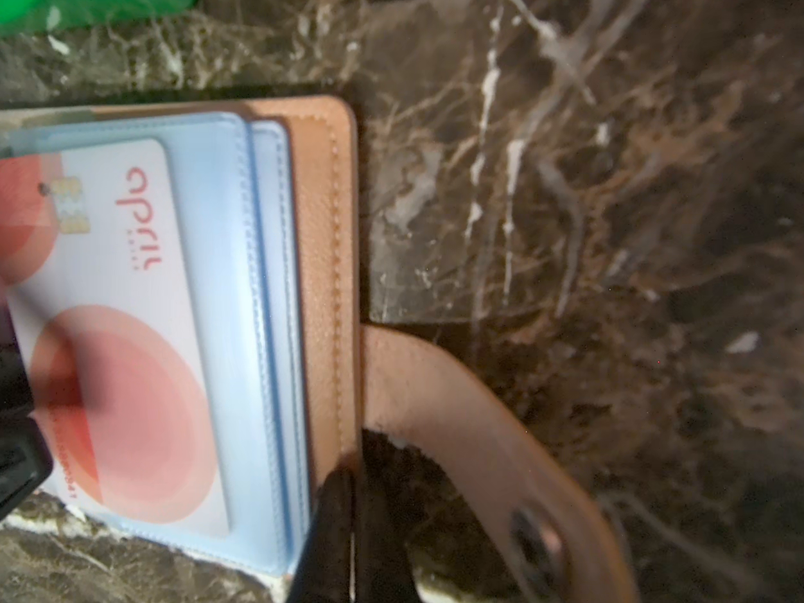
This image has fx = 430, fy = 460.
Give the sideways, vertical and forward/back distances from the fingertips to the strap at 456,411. 2.0 cm to the right; 2.5 cm up; 0.3 cm back
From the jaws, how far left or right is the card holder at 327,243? 0.4 cm to the left
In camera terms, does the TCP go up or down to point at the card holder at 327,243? up
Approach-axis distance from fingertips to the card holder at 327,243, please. ~0.9 cm
